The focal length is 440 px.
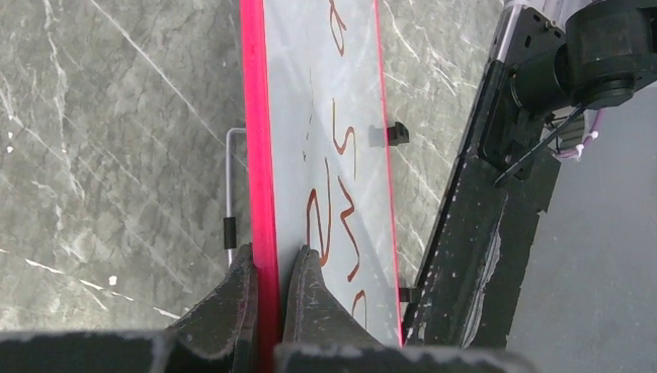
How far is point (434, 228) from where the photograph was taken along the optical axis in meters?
0.453

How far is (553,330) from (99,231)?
0.473 m

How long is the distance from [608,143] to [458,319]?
316mm

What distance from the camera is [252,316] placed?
87 millimetres

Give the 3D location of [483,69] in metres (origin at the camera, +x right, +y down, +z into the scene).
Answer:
(0.172, -0.130, 0.503)

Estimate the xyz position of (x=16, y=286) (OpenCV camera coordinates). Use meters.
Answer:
(-0.224, 0.071, 0.296)

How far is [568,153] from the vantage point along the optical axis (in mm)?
531

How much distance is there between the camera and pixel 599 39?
391 mm

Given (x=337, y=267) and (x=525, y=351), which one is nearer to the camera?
(x=337, y=267)

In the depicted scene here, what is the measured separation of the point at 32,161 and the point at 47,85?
60mm

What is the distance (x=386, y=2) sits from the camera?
460 mm

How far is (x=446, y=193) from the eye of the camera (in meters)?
0.465

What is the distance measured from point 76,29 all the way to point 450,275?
1.316 ft

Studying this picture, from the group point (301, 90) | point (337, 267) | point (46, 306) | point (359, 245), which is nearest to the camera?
point (301, 90)

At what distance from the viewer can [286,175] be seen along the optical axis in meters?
0.132

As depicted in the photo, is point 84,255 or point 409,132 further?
point 409,132

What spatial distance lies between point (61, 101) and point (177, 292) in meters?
0.172

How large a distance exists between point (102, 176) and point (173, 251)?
8.0 cm

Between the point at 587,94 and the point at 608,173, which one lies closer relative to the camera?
the point at 587,94

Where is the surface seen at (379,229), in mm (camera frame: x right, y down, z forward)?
(32, 28, 284)

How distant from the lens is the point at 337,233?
189mm

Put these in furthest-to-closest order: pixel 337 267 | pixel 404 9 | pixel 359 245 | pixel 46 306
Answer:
pixel 404 9 > pixel 46 306 > pixel 359 245 > pixel 337 267

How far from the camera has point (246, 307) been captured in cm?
9.1
